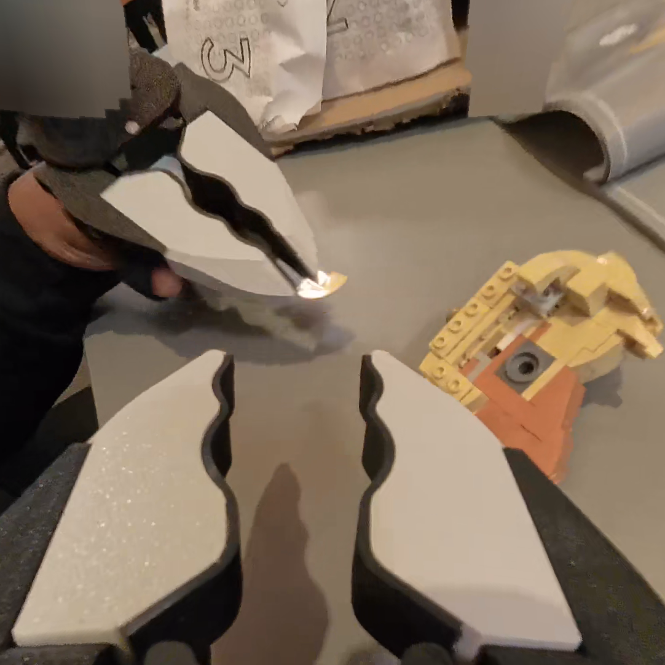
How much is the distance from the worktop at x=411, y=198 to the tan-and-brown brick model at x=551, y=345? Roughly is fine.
approx 16 cm

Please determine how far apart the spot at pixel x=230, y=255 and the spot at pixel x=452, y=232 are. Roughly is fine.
roughly 13 cm

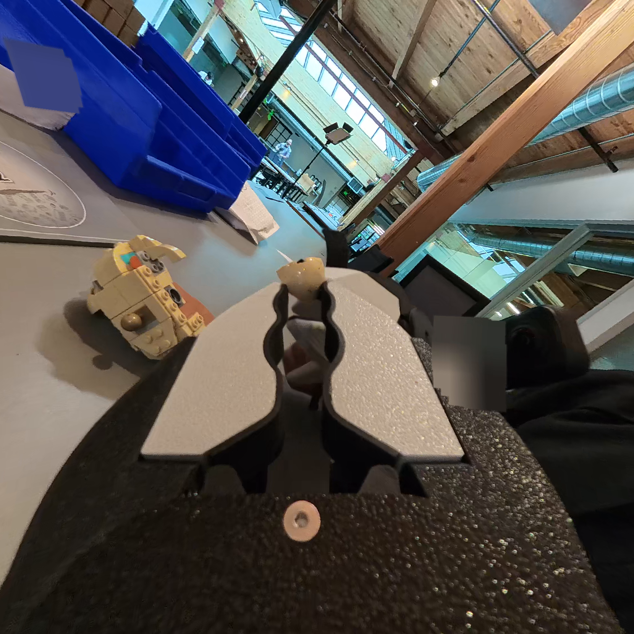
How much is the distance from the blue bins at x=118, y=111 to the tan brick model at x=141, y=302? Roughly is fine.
approx 27 cm

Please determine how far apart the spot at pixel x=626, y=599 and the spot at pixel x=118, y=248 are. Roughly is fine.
roughly 34 cm

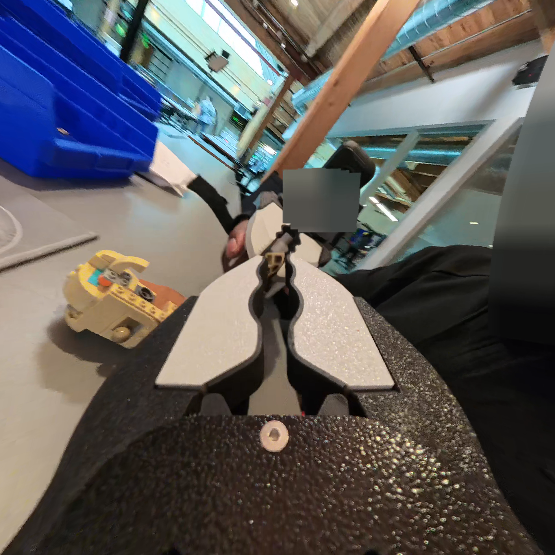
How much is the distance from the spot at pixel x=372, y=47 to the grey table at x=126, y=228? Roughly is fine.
approx 189 cm

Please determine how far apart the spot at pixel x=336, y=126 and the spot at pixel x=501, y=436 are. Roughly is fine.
roughly 546 cm

